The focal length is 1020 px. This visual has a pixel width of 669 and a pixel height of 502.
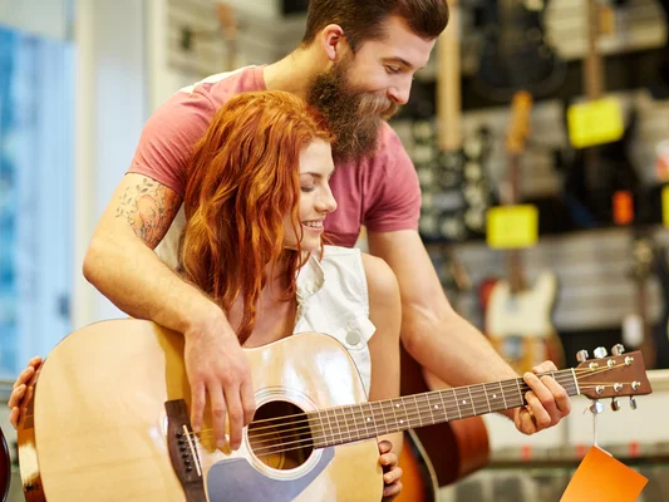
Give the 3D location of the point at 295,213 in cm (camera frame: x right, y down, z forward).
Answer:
(-7, -7, 180)

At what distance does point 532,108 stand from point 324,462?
4.10 m

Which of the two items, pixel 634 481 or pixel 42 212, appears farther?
pixel 42 212

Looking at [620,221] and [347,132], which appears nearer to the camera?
[347,132]

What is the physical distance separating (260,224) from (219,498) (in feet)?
1.60

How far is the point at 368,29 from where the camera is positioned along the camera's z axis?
2.06m

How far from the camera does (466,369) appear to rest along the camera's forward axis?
6.89 feet

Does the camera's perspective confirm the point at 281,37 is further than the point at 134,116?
Yes

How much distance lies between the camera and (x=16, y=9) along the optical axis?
182 inches

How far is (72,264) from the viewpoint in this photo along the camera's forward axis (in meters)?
4.71

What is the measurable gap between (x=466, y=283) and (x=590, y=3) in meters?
1.54

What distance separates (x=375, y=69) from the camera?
205 cm

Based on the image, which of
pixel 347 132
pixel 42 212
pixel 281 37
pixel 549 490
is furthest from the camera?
pixel 281 37

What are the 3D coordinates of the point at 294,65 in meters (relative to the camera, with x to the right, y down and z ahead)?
(-0.08, -0.39, 2.14)

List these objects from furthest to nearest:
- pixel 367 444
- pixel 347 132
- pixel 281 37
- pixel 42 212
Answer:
pixel 281 37
pixel 42 212
pixel 347 132
pixel 367 444

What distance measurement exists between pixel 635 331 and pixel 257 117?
3441 millimetres

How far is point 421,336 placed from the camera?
218cm

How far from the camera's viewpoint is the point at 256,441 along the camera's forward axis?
1.67 meters

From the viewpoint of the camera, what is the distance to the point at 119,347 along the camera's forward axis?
1.62 m

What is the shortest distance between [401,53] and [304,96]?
0.75 ft

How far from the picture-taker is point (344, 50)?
2090 mm

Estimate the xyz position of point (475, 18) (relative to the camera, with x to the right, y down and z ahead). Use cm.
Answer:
(76, -126, 552)

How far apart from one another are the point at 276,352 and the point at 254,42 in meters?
4.30
